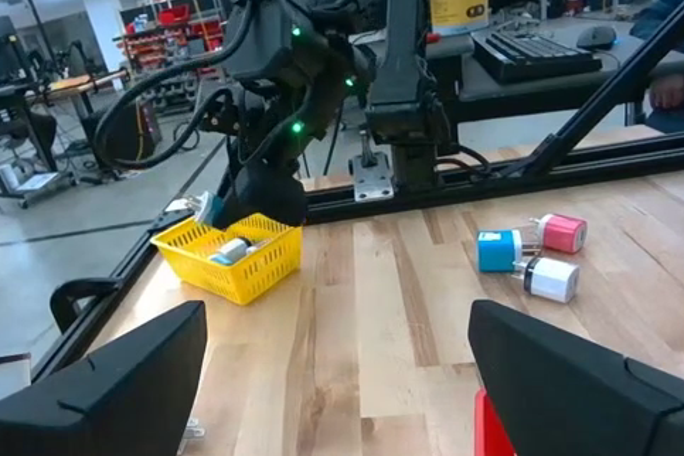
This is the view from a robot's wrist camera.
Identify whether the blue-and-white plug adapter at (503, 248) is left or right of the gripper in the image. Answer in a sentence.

To reach the blue-and-white plug adapter at (503, 248), the hand has to go right.

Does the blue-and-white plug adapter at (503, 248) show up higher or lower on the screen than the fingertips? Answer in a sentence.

In the shot, the blue-and-white plug adapter at (503, 248) appears higher than the fingertips.

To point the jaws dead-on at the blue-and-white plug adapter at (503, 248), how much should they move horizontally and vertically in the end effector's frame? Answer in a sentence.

To line the gripper up with the blue-and-white plug adapter at (503, 248) in its own frame, it should move 174 mm to the right and 96 mm down.

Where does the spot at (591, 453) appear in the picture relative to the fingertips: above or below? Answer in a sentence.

In the picture, the spot at (591, 453) is below the fingertips.

